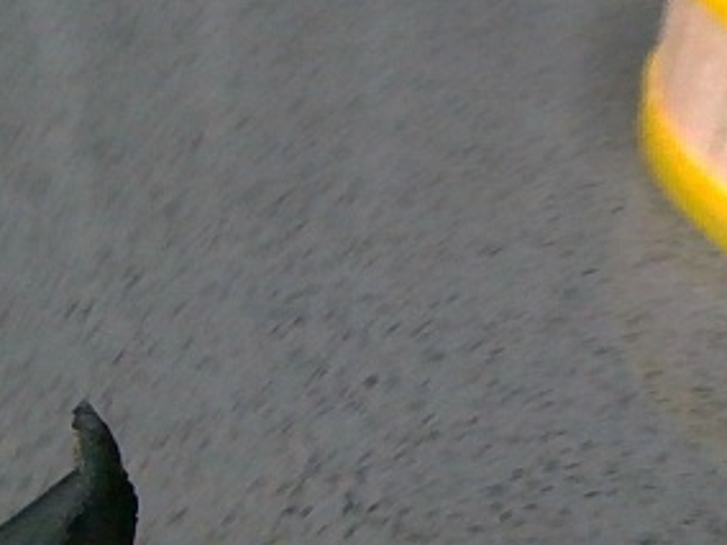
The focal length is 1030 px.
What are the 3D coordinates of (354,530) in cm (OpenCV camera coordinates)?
(-0.1, 4.5, 17.8)

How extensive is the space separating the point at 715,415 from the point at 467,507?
0.059 m

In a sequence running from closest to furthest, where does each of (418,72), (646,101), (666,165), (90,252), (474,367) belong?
1. (474,367)
2. (90,252)
3. (666,165)
4. (646,101)
5. (418,72)

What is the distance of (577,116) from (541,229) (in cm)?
7.3

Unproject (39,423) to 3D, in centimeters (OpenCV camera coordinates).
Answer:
(-6.0, 2.8, 19.7)

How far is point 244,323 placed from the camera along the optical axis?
0.223m

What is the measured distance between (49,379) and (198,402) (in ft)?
0.098

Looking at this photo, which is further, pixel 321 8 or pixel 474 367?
pixel 321 8

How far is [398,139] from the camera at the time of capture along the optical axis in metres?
0.299

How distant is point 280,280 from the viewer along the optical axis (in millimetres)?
237

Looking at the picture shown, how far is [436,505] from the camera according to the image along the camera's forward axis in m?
0.183

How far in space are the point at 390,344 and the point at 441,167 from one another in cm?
8.1

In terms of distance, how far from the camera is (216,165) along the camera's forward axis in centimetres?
28.0

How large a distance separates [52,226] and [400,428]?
0.105 m

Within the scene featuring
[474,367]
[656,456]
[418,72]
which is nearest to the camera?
[656,456]

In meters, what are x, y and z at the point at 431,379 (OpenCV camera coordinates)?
(0.014, 0.022, 0.210)

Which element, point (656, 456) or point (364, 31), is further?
point (364, 31)

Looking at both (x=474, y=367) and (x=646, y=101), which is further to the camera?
(x=646, y=101)

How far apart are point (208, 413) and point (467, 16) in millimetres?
232

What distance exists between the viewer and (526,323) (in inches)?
8.94

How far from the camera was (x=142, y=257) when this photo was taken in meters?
0.243

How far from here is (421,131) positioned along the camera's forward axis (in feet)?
0.993

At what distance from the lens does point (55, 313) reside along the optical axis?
0.224 metres
